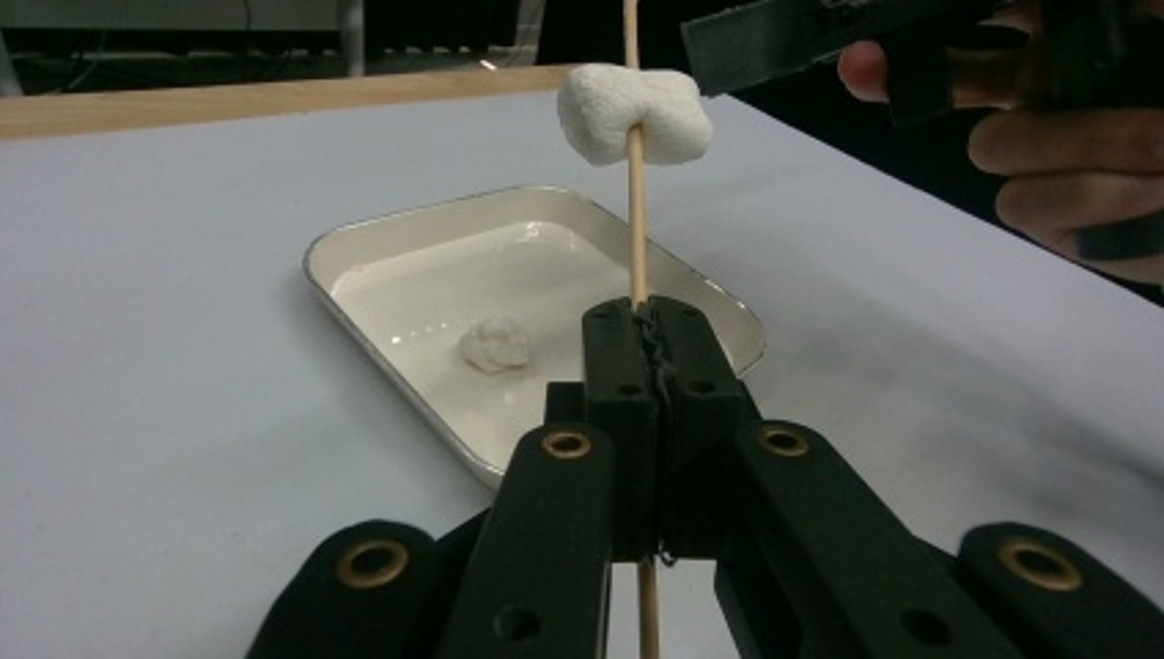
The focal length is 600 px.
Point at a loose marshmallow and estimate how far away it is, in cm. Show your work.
Position in the image: (495, 341)
Endpoints: (459, 349), (527, 341)
Apparent size = sqrt((527 - 459)^2 + (349 - 341)^2) = 68 px
True size ≈ 2.6 cm
Distance from the camera = focal length * true size / apparent size = 600 * 2.6 / 68 = 22.9 cm
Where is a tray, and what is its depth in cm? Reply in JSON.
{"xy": [413, 229], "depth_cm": 26.9}
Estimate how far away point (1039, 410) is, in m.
0.29
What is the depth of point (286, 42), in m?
1.83
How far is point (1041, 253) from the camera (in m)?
0.45
